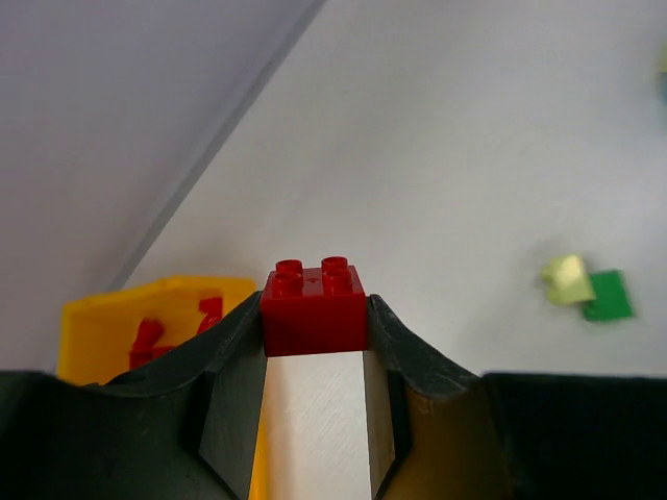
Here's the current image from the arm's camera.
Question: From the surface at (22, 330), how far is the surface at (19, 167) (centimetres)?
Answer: 19.5

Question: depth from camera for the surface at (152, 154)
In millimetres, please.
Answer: 437

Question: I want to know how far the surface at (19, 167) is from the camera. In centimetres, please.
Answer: 35.0

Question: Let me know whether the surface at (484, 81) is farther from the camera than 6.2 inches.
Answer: Yes.

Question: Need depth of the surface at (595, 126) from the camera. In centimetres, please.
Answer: 30.9

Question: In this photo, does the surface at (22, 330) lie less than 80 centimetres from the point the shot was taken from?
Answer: Yes.

